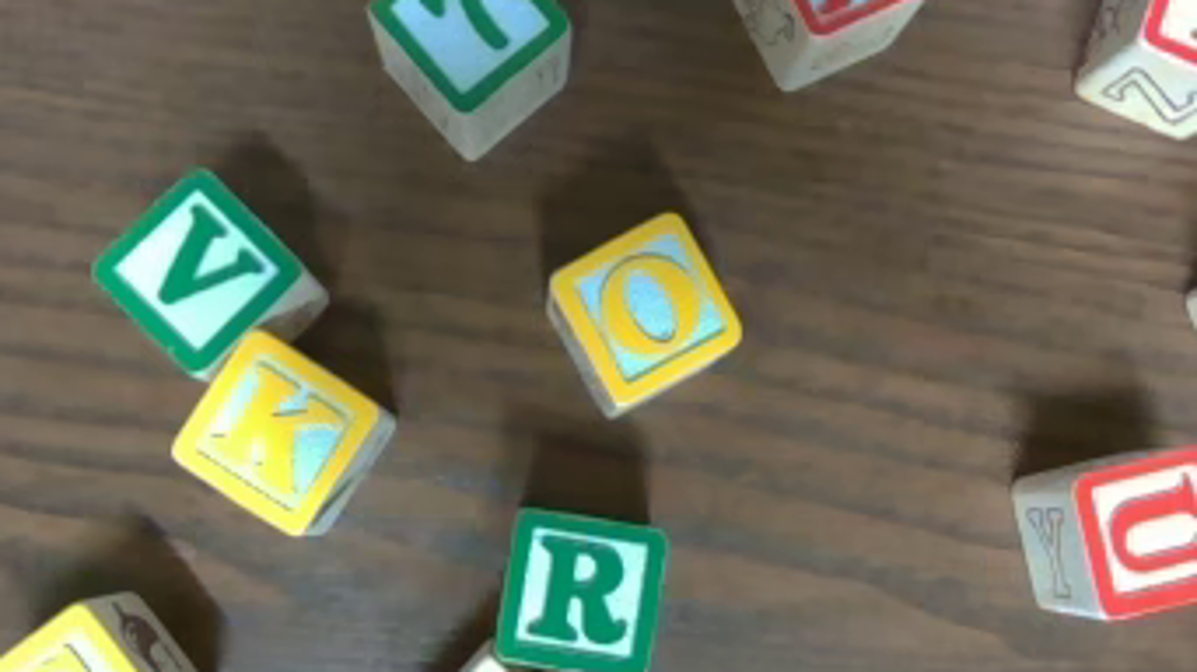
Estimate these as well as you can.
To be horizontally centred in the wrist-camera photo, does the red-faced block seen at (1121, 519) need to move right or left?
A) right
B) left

B

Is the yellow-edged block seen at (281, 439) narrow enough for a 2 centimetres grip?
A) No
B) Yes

A

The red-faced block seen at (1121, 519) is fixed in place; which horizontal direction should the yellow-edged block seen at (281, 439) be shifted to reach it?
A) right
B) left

A

